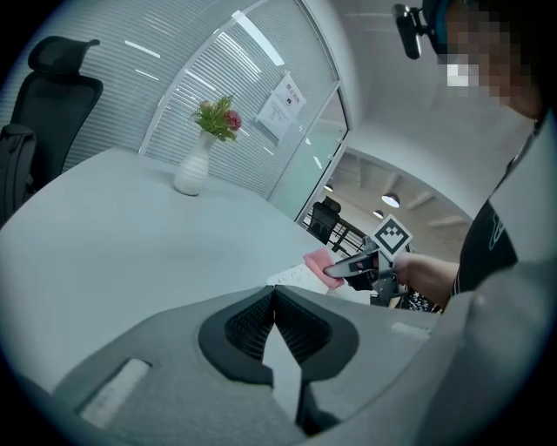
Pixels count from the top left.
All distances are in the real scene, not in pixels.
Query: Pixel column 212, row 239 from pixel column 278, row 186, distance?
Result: About 123.8 cm.
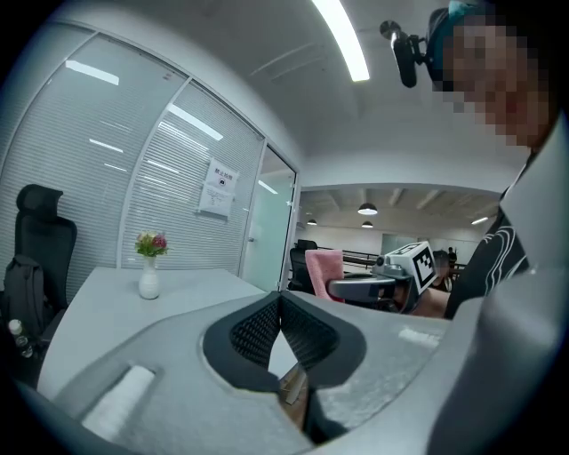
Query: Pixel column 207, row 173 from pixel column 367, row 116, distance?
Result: About 308.7 cm.
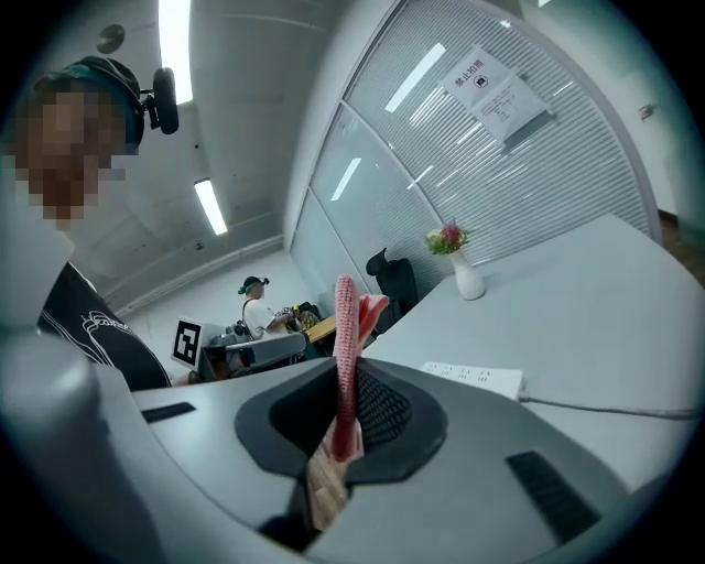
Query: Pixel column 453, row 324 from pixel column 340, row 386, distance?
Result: About 56.6 cm.
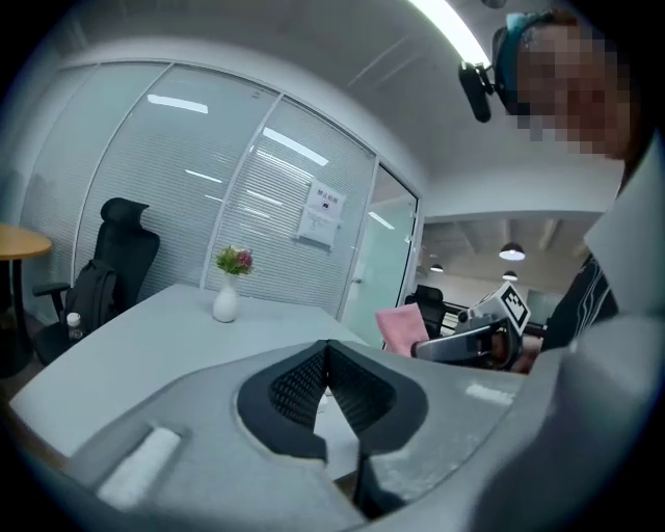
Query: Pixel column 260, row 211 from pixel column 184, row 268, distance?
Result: About 65.5 cm.
